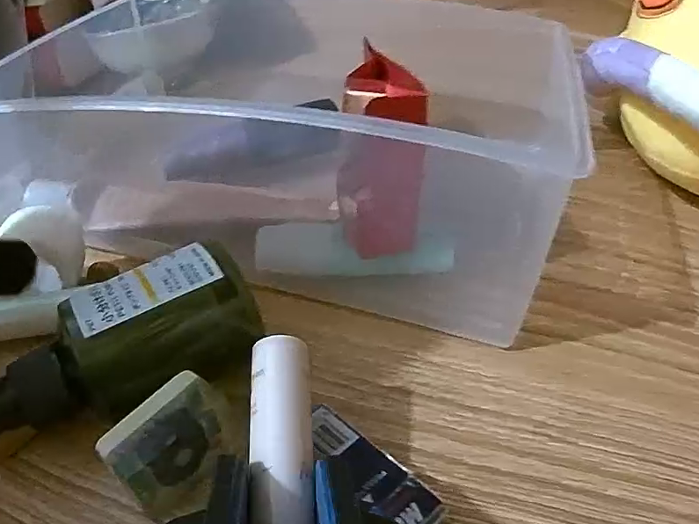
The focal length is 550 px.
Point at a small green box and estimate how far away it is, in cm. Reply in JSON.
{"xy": [166, 447], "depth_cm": 13.6}
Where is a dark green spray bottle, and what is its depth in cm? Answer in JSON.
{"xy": [153, 329], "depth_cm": 14.3}
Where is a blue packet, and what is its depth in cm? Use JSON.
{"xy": [386, 491], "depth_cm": 13.4}
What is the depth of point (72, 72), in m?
0.264
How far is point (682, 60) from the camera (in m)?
0.162
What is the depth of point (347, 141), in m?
0.137
